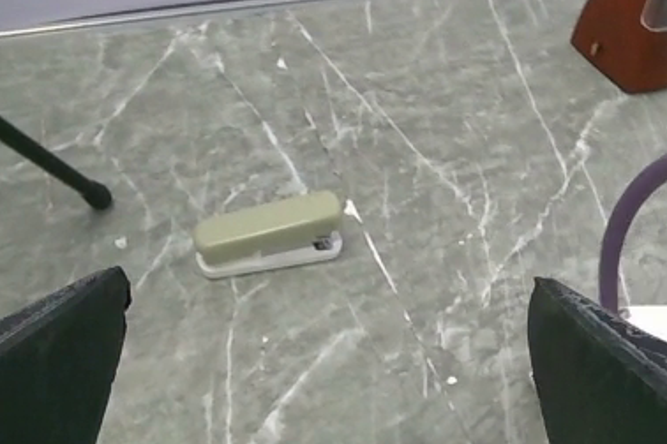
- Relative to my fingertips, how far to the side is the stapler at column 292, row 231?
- left by 4.0 centimeters
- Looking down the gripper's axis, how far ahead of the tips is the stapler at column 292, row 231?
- 21.0 centimeters
